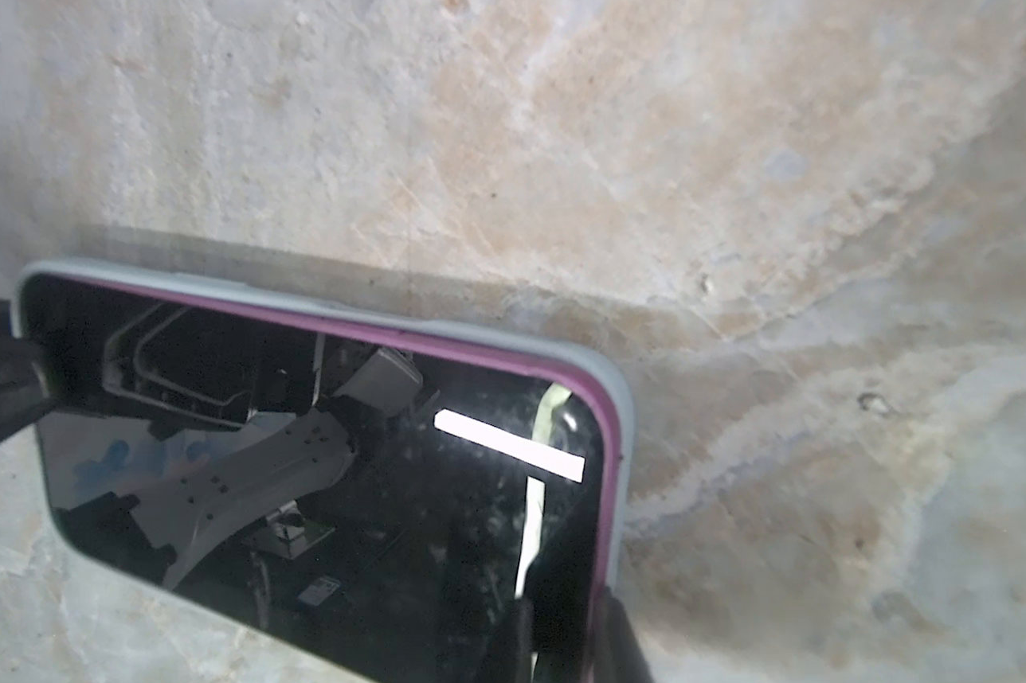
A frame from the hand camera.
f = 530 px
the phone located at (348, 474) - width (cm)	7.5
